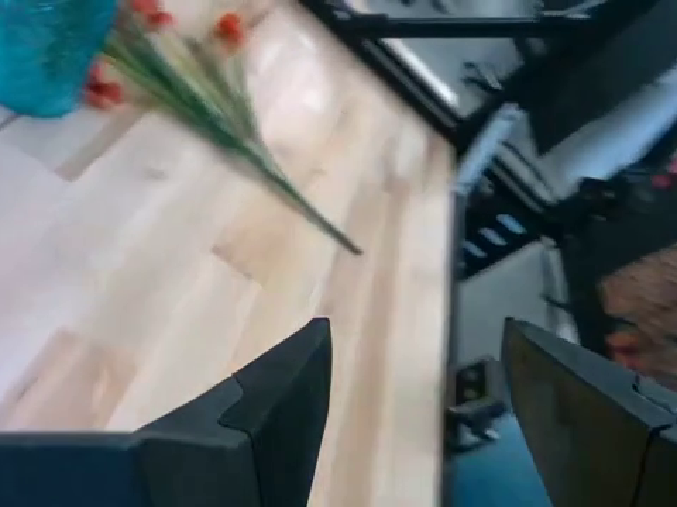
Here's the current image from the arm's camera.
measured depth of point x=141, y=97 (cm) = 35.0
farther-by point x=343, y=161 vs point x=327, y=472 (cm) = 18.7
camera-to-point x=308, y=157 distance (cm) = 44.2
camera-to-point x=323, y=71 distance (cm) = 54.5
closest to lens, point x=35, y=126 or point x=626, y=172 = point x=35, y=126
